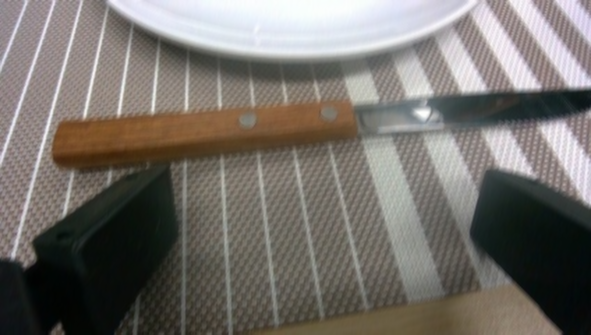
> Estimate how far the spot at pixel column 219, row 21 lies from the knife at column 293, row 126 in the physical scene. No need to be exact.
roughly 0.06 m
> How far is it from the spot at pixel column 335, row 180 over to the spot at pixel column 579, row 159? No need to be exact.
roughly 0.09 m
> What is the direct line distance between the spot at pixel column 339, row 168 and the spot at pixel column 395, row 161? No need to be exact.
roughly 0.02 m
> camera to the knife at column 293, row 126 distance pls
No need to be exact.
roughly 0.10 m
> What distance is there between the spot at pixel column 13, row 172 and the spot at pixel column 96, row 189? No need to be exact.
roughly 0.03 m
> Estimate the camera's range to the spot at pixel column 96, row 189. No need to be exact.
roughly 0.10 m
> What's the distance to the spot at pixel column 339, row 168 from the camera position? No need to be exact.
roughly 0.10 m
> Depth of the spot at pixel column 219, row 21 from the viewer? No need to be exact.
roughly 0.13 m
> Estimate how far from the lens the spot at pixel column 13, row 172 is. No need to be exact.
roughly 0.10 m
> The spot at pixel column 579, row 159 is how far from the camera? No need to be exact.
roughly 0.11 m
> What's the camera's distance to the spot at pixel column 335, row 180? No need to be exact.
roughly 0.10 m
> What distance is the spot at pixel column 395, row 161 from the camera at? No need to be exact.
roughly 0.11 m
